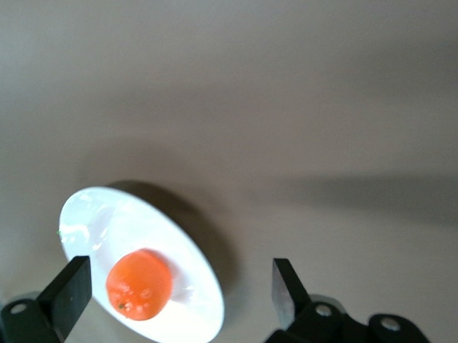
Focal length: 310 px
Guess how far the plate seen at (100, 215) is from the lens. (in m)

Close to 0.358 metres.

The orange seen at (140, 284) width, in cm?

About 7.4 centimetres, judging by the image.

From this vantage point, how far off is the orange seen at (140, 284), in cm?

Its depth is about 33.1 centimetres.

